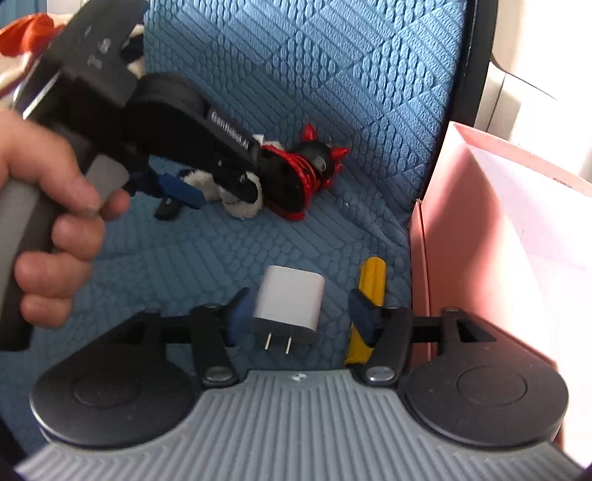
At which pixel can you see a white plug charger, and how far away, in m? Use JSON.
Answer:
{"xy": [290, 303], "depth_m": 0.170}

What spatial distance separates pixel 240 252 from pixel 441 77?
233 millimetres

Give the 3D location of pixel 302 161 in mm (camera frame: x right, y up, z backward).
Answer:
(2, 60, -243)

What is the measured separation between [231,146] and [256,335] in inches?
4.84

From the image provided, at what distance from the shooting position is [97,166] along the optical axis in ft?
0.359

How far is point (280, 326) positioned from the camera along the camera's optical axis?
0.162 meters

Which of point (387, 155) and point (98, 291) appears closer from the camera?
point (98, 291)

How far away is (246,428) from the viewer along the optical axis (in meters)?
0.040

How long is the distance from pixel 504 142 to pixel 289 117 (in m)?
0.217

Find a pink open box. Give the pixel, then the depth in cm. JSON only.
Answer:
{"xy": [481, 259], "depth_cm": 11.5}

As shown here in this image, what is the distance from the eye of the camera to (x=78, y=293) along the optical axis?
0.571ft

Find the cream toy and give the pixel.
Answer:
(246, 210)

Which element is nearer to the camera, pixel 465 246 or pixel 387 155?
pixel 465 246

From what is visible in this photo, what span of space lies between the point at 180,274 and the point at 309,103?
205mm

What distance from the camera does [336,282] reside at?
214mm

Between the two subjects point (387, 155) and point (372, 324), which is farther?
point (387, 155)

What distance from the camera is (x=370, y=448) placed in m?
0.035

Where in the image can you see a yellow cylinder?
(370,293)

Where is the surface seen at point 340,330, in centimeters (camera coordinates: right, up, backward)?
(2.8, -7.3, -18.2)

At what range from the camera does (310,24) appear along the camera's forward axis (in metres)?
0.205

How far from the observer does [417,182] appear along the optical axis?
0.834 feet
